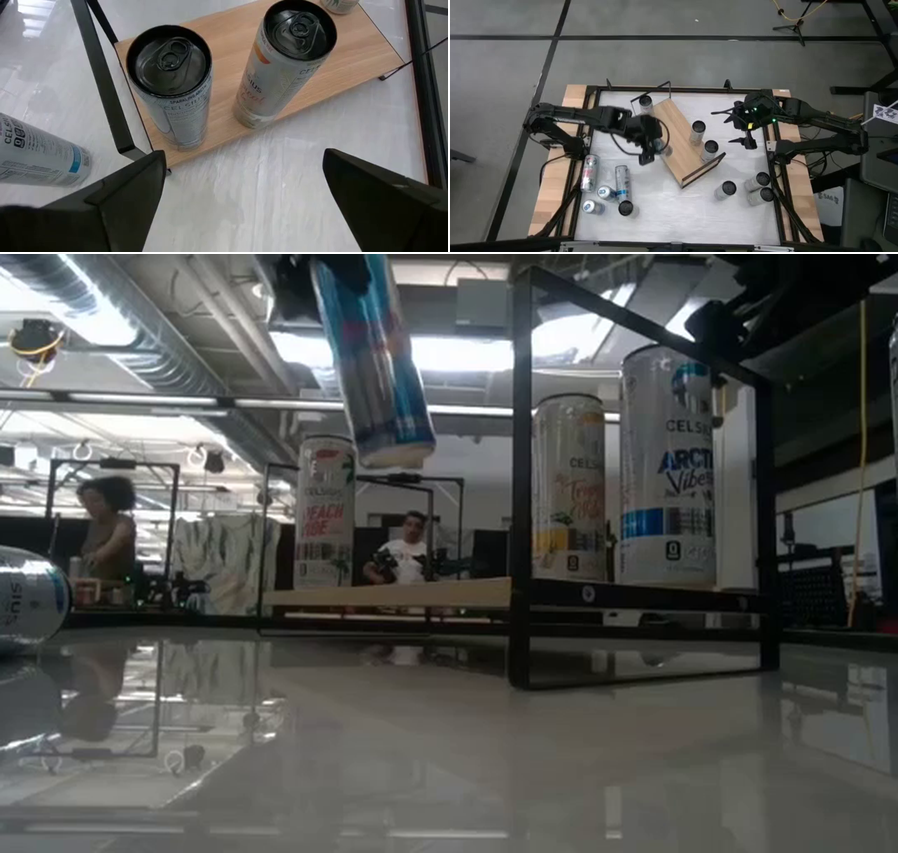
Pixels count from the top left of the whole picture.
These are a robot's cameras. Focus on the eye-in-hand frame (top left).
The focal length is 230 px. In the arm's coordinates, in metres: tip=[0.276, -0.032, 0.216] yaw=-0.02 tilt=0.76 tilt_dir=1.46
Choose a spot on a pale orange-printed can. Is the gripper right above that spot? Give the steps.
Pale orange-printed can: at (284, 63)
Spot straight below the gripper: (217, 203)
Gap right in the picture ≈ 0.035 m
Gap up in the picture ≈ 0.081 m
Picture right, in the arm's axes = (cos(yaw), sin(yaw)) = (cos(-0.02), sin(-0.02)) = (1.000, -0.020)
Picture up, in the arm's axes = (-sin(yaw), cos(yaw)) = (0.020, 1.000)
Move = gap right × picture right + gap up × picture up = 0.035 × (1.000, -0.020) + 0.081 × (0.020, 1.000) = (0.037, 0.080) m
Target = tip + move = (0.276, -0.032) + (0.037, 0.080) = (0.313, 0.048) m
Length of the move = √(0.037² + 0.080²) = 0.088 m
Lined up (within 0.02 m)? 0.088 ≥ 0.02, so no
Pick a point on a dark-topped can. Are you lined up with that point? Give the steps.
Dark-topped can: at (170, 83)
Spot straight below the gripper: (217, 203)
Gap right in the picture ≈ -0.042 m
Gap up in the picture ≈ 0.056 m
Picture right, in the arm's axes = (cos(yaw), sin(yaw)) = (cos(-0.02), sin(-0.02)) = (1.000, -0.020)
Picture up, in the arm's axes = (-sin(yaw), cos(yaw)) = (0.020, 1.000)
Move = gap right × picture right + gap up × picture up = -0.042 × (1.000, -0.020) + 0.056 × (0.020, 1.000) = (-0.041, 0.057) m
Target = tip + move = (0.276, -0.032) + (-0.041, 0.057) = (0.235, 0.025) m
Length of the move = √((-0.041)² + 0.057²) = 0.070 m
Lined up (within 0.02 m)? 0.070 ≥ 0.02, so no
